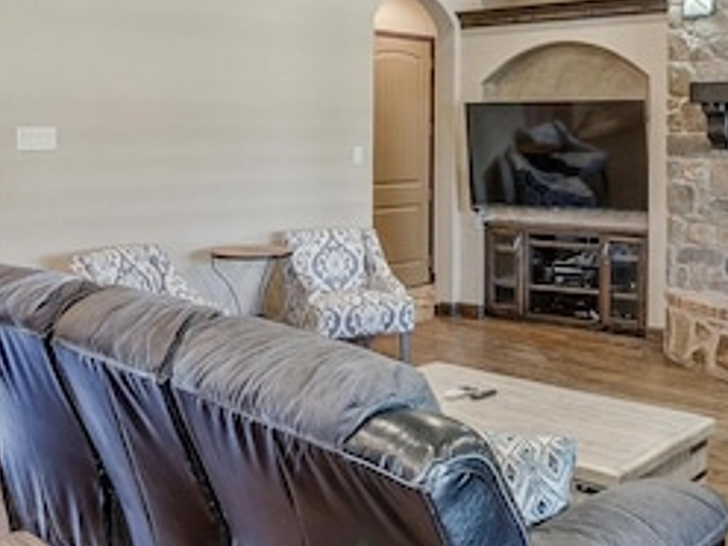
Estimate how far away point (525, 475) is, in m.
1.990
